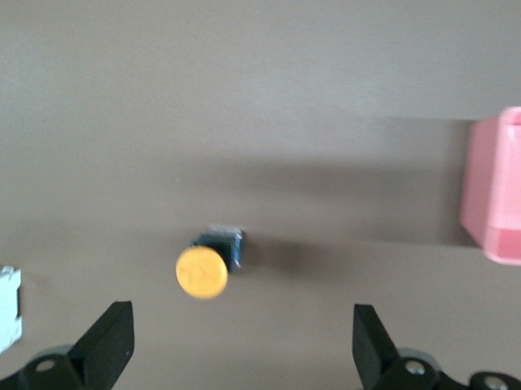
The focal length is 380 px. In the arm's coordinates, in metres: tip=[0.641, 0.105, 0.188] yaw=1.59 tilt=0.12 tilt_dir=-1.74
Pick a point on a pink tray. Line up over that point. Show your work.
Pink tray: pixel (519, 210)
Spot straight below the gripper: (282, 223)
Gap right in the picture ≈ 0.207 m
Gap up in the picture ≈ 0.012 m
Picture right, in the arm's axes = (cos(yaw), sin(yaw)) = (cos(1.59), sin(1.59)) = (-0.019, 1.000)
Picture up, in the arm's axes = (-sin(yaw), cos(yaw)) = (-1.000, -0.019)
Move = gap right × picture right + gap up × picture up = 0.207 × (-0.019, 1.000) + 0.012 × (-1.000, -0.019) = (-0.016, 0.207) m
Goal = tip + move = (0.641, 0.105) + (-0.016, 0.207) = (0.625, 0.312) m
Distance to move = √((-0.016)² + 0.207²) = 0.208 m
Lined up to begin with (within 0.02 m)? 0.208 ≥ 0.02, so no
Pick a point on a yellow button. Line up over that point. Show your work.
Yellow button: pixel (201, 267)
Spot straight below the gripper: (282, 223)
Gap right in the picture ≈ -0.052 m
Gap up in the picture ≈ -0.016 m
Picture right, in the arm's axes = (cos(yaw), sin(yaw)) = (cos(1.59), sin(1.59)) = (-0.019, 1.000)
Picture up, in the arm's axes = (-sin(yaw), cos(yaw)) = (-1.000, -0.019)
Move = gap right × picture right + gap up × picture up = -0.052 × (-0.019, 1.000) + (-0.016) × (-1.000, -0.019) = (0.017, -0.052) m
Goal = tip + move = (0.641, 0.105) + (0.017, -0.052) = (0.658, 0.053) m
Distance to move = √(0.017² + (-0.052)²) = 0.055 m
Lined up to begin with (within 0.02 m)? 0.055 ≥ 0.02, so no
